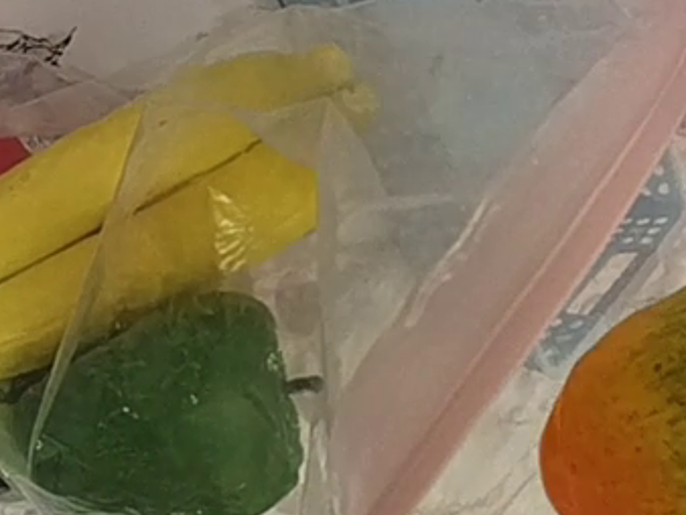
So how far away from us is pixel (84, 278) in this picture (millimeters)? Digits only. 205
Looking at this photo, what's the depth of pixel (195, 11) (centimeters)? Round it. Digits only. 34
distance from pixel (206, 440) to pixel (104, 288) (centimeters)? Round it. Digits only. 6
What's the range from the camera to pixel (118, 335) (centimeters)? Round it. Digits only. 20
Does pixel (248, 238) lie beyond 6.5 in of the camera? Yes.
